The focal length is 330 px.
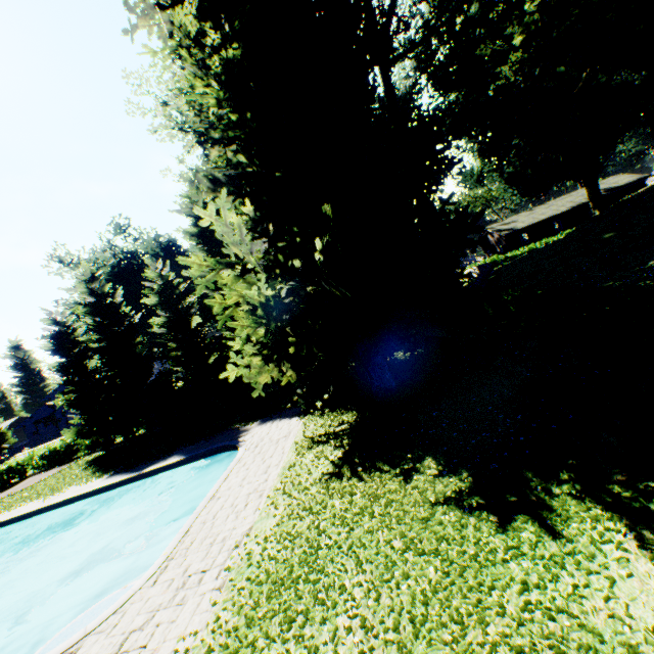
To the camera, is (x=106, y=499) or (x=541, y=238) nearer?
(x=106, y=499)

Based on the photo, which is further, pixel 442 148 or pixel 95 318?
pixel 95 318

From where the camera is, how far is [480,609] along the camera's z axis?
169 inches

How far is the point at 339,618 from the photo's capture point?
5000 mm

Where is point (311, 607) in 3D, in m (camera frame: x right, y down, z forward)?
(-0.26, 4.62, 5.38)

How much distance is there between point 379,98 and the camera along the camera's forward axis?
27.9 m

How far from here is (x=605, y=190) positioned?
158 feet

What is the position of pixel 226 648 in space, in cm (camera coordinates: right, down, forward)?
(-161, 513, 521)

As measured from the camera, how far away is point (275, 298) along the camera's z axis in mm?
10422

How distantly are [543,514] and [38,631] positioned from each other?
54.8 feet

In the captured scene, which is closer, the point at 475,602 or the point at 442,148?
the point at 475,602

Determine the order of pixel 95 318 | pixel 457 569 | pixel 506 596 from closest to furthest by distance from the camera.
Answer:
pixel 506 596, pixel 457 569, pixel 95 318

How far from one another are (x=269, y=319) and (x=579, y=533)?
8.13 meters

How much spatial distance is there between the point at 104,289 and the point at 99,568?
19.4 metres

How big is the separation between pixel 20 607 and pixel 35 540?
215 inches

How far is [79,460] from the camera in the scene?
27.5 m

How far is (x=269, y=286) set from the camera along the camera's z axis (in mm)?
11883

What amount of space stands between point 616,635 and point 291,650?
413 cm

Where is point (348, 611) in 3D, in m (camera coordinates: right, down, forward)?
(0.34, 4.40, 5.06)

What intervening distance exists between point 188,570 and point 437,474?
242 inches

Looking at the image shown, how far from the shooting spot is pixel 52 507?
57.9 ft

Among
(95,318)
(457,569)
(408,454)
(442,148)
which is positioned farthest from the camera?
(95,318)

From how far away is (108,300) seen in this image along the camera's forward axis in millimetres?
26641
